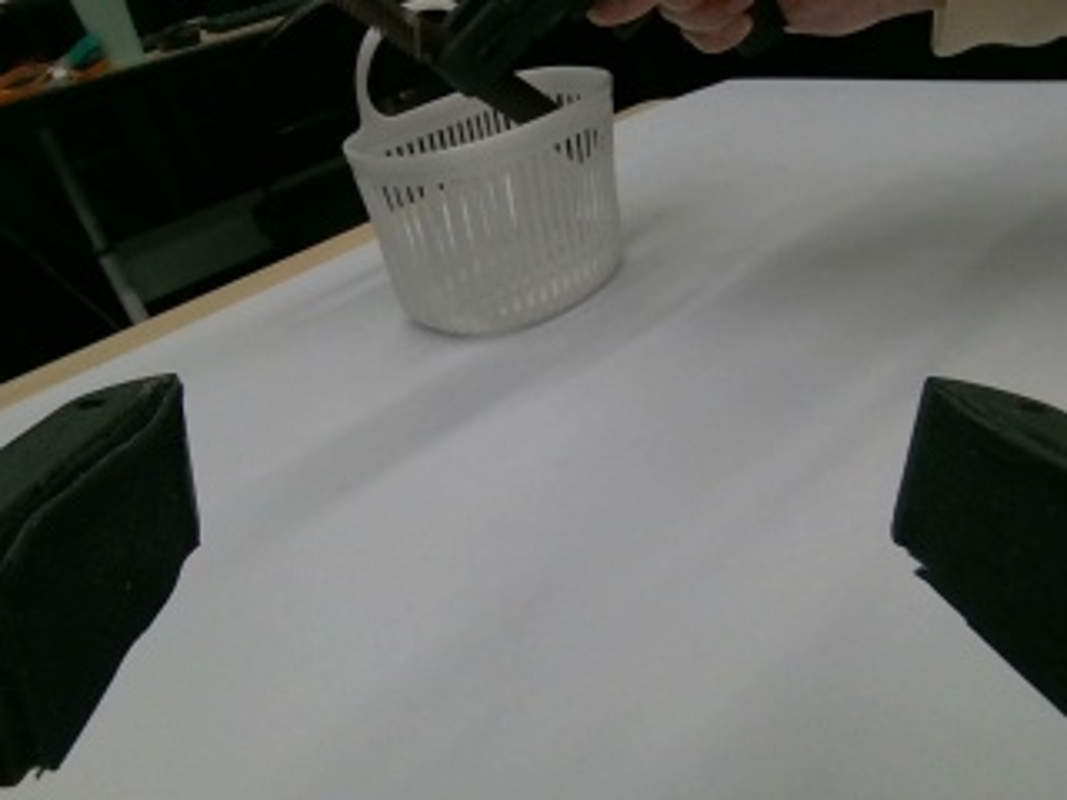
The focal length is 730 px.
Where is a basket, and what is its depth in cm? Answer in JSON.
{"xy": [485, 188], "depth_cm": 31.3}
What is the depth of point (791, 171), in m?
0.46
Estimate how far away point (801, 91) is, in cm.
60.7
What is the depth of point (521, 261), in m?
0.34
